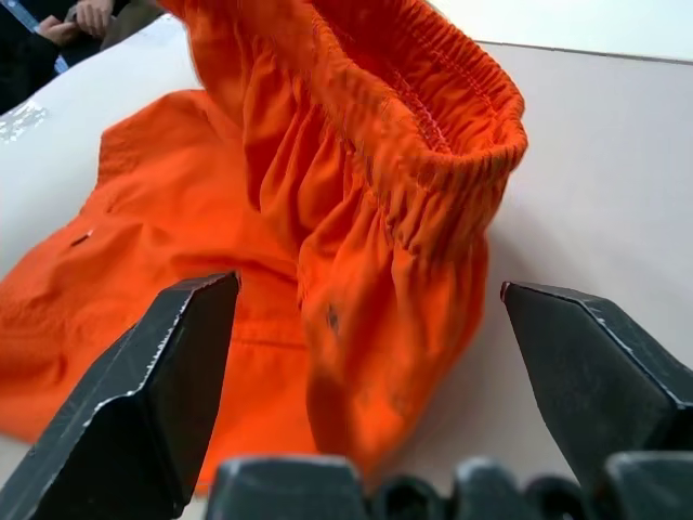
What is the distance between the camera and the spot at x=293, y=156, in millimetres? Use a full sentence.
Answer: The z-distance from the camera to the spot at x=293, y=156 is 160 millimetres.
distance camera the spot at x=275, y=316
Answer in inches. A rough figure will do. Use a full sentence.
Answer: Along the camera's viewing axis, the spot at x=275, y=316 is 7 inches out.
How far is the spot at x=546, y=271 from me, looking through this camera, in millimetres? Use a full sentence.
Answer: From the viewpoint of this photo, the spot at x=546, y=271 is 163 millimetres away.
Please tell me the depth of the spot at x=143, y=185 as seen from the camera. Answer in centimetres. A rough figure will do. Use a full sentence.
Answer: In this image, the depth of the spot at x=143, y=185 is roughly 26 centimetres.
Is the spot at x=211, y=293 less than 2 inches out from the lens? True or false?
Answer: false
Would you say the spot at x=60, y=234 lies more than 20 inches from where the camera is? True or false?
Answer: false
